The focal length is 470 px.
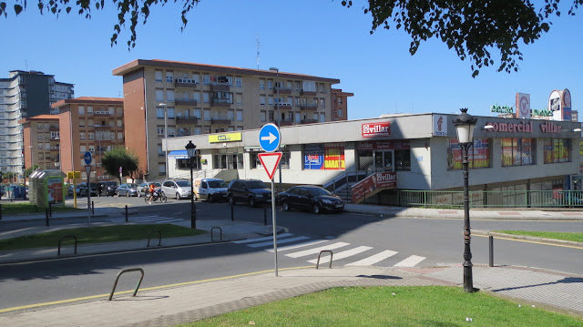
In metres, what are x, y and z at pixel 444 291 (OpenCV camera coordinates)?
(2.93, 2.46, 8.95)

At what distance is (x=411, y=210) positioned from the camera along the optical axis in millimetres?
26156

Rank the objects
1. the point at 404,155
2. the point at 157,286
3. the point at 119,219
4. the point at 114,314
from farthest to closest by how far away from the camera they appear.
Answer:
the point at 404,155, the point at 119,219, the point at 157,286, the point at 114,314

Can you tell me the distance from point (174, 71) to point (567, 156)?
50.3 m

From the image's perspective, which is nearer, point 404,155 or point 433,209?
point 433,209

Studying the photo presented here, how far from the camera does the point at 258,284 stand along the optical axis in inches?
373

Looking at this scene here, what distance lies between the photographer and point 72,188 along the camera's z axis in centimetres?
5638

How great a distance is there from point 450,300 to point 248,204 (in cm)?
2444

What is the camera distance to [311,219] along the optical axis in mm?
23438

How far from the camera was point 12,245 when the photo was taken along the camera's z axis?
14.8m

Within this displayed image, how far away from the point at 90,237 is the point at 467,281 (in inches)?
517

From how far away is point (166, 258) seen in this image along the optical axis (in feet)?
44.0

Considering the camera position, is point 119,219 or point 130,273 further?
point 119,219

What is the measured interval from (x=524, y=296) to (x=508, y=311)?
158 cm

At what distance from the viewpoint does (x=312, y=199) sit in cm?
2662

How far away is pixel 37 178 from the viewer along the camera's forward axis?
1251 inches

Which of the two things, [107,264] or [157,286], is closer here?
[157,286]

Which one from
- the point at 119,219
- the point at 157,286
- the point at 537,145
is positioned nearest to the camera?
the point at 157,286

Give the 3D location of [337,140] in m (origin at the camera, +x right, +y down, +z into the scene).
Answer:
(3.51, -1.74, 35.75)

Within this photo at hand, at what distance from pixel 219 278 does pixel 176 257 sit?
10.6 feet

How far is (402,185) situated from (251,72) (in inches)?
1833

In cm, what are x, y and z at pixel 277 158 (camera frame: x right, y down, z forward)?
(-30, -10, 992)

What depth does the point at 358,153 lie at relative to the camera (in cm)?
3556
